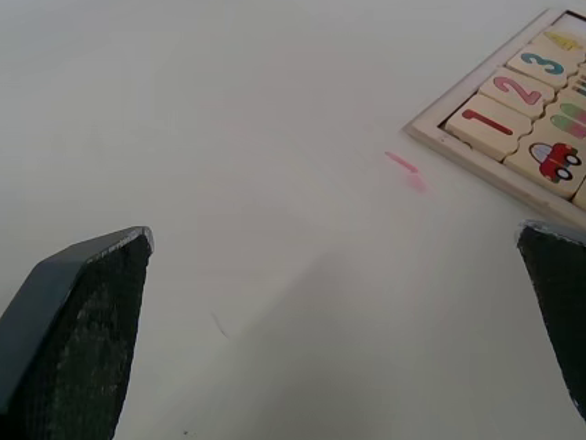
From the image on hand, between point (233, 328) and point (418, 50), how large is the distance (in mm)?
182

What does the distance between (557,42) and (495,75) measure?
0.069 meters

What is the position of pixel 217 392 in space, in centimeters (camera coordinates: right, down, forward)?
(-1.8, 4.1, 13.3)

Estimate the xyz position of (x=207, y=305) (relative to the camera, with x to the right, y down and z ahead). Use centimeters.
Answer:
(-2.3, 2.3, 14.8)

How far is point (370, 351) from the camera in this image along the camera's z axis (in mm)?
149

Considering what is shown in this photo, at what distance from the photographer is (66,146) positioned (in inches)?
6.99

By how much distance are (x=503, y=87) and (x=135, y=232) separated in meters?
0.210

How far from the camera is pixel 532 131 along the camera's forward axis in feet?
0.754

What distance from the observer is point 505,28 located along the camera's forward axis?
0.300 metres

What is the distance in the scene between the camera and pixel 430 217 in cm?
18.7

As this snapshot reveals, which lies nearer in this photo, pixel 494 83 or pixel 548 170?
pixel 548 170

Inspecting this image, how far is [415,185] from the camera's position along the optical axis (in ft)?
0.645

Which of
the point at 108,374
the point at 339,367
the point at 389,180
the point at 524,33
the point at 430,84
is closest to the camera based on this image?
the point at 108,374

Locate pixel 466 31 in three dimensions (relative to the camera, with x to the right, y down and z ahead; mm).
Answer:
(94, -103, 291)

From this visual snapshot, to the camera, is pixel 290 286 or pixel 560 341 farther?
pixel 290 286

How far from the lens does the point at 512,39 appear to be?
0.961 feet

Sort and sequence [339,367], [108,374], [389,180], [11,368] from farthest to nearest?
[389,180]
[339,367]
[108,374]
[11,368]

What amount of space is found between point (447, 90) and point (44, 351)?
220 millimetres

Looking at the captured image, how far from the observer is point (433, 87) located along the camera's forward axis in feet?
0.799

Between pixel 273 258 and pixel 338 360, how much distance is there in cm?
3.6

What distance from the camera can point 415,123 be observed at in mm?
223

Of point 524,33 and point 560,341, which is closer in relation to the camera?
point 560,341
